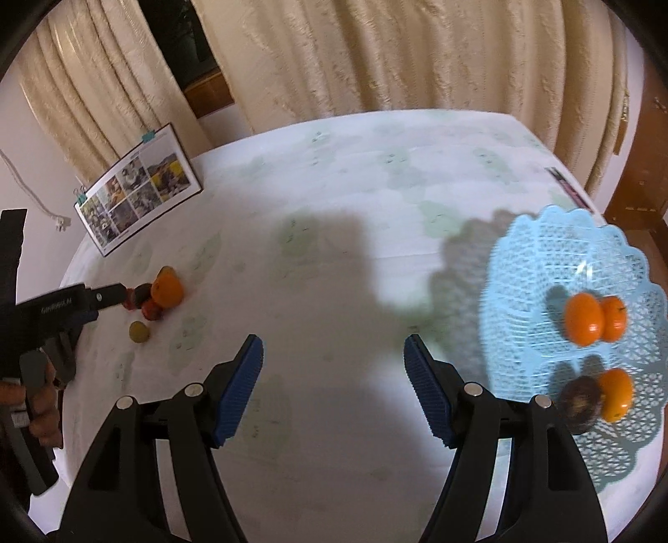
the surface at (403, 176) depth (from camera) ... 28.4 centimetres
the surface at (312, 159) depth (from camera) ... 35.1 centimetres
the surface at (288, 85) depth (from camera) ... 50.9 centimetres
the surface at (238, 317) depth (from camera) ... 22.6 centimetres
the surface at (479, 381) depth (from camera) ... 14.6 centimetres
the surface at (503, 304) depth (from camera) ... 14.8 centimetres
